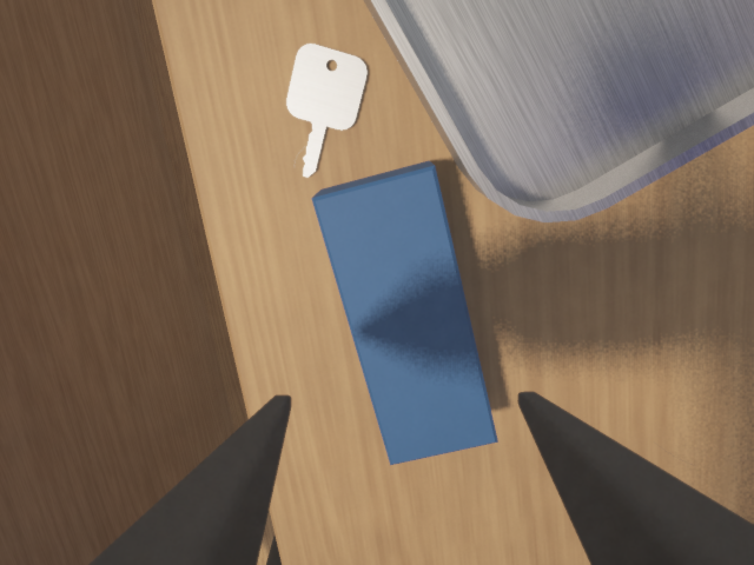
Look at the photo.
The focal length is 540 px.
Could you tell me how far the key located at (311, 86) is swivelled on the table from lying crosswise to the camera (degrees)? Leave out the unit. 74
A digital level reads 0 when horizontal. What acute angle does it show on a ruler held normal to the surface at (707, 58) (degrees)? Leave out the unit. 90
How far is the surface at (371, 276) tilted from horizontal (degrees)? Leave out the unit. 0
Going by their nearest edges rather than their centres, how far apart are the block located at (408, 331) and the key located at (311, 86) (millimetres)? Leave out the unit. 7
